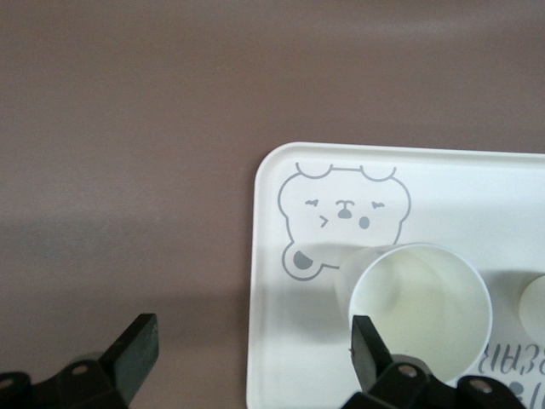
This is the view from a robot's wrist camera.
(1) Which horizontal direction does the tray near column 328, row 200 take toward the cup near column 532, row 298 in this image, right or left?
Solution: right
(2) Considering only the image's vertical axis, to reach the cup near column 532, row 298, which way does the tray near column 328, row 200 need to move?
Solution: down
